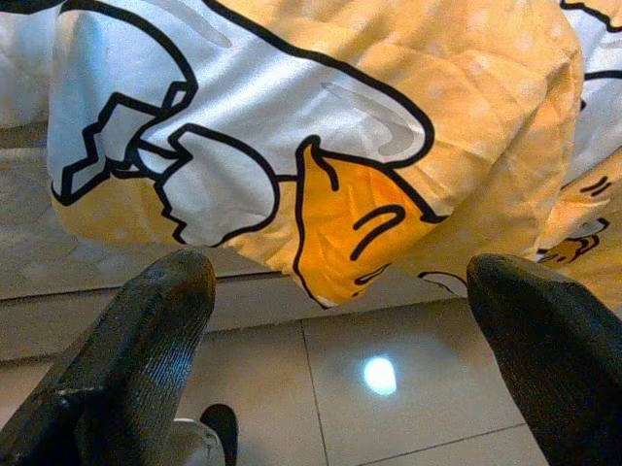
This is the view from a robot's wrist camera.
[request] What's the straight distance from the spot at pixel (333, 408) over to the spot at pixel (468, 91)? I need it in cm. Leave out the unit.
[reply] 63.2
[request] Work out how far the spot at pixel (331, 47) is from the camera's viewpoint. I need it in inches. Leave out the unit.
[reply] 9.6
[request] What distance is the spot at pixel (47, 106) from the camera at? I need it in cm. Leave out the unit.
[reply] 23.3
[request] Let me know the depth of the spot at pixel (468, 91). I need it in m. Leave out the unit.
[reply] 0.236
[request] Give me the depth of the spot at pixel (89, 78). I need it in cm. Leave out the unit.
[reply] 21.6
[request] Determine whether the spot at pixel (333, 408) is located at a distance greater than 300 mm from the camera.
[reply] Yes.
